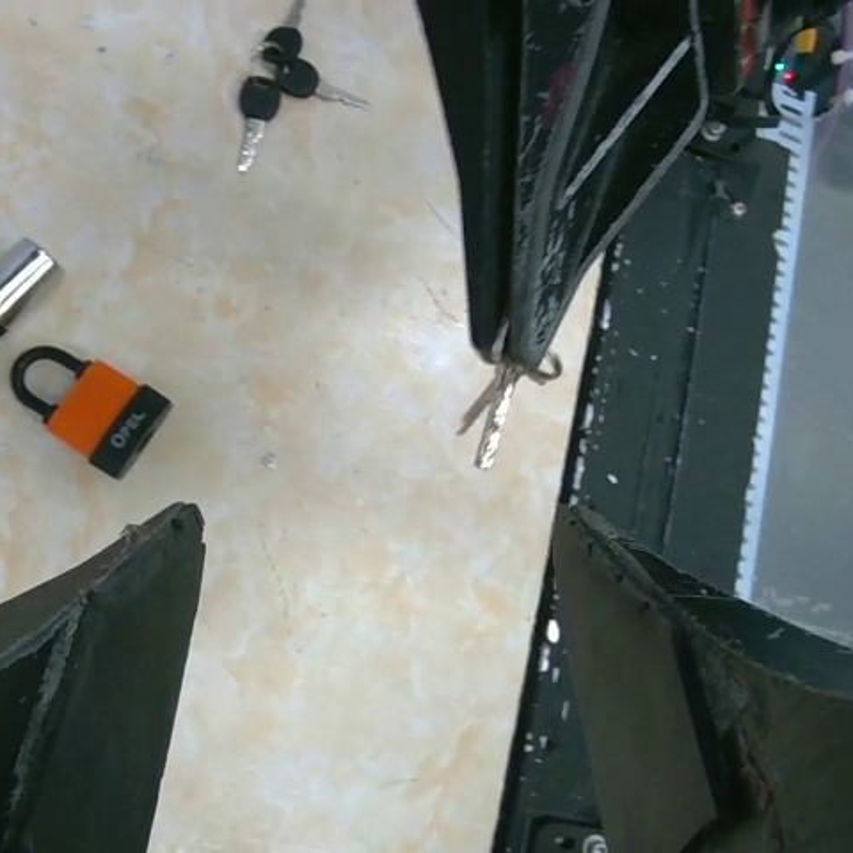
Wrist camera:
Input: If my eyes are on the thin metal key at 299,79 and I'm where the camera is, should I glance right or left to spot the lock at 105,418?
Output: left
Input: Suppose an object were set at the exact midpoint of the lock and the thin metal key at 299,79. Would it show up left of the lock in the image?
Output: no
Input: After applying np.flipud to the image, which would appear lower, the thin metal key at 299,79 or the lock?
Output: the thin metal key
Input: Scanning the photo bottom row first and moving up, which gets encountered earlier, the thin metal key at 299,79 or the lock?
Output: the lock
